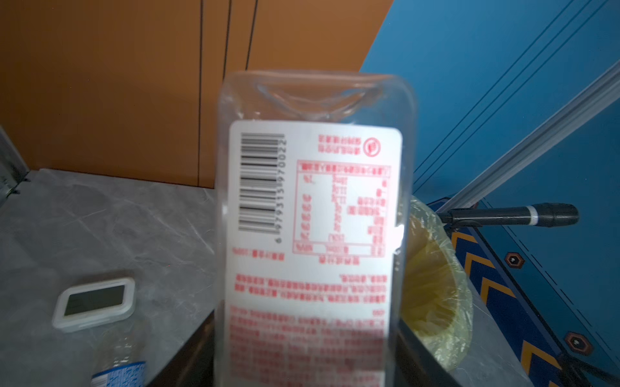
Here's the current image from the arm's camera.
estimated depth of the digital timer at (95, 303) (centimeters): 32.2
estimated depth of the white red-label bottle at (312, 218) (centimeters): 6.3
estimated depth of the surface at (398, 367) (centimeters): 7.0
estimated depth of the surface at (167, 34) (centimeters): 33.0
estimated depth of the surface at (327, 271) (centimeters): 6.3
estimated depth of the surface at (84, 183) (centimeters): 45.3
